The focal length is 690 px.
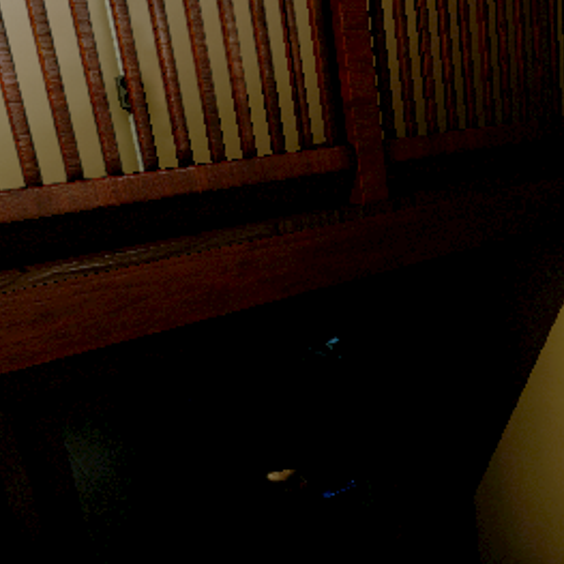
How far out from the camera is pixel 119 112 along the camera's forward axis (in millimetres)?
3155

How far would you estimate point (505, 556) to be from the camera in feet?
11.7

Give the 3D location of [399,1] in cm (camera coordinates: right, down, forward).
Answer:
(36, -82, 201)

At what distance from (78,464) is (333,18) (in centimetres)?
697

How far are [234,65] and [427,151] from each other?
65cm

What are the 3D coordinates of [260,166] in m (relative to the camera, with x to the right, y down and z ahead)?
(-0.04, -0.30, 1.86)

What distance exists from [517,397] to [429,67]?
181 centimetres

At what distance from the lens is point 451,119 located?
2.15 m

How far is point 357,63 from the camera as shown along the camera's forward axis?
1941 mm

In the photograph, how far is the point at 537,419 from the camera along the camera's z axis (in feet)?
10.2

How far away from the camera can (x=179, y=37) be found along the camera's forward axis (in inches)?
127

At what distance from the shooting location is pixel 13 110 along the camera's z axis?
1.61 metres

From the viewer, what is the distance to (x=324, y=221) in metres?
1.95

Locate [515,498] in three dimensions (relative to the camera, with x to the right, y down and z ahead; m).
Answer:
(1.24, 1.14, 3.39)

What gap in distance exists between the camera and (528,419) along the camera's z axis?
3.17m
